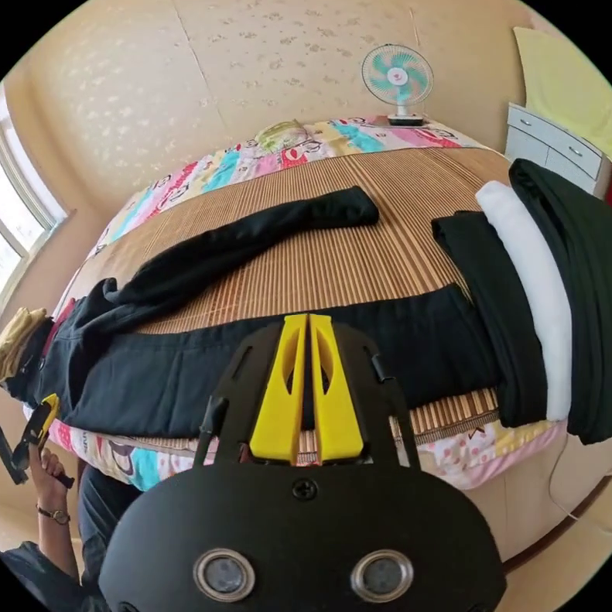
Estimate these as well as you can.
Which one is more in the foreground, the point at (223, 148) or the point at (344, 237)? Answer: point at (344, 237)
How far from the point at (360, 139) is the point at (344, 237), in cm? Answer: 77.6
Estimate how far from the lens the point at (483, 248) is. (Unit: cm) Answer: 26.1
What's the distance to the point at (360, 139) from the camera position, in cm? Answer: 82.4
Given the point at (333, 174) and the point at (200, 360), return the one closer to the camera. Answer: point at (200, 360)
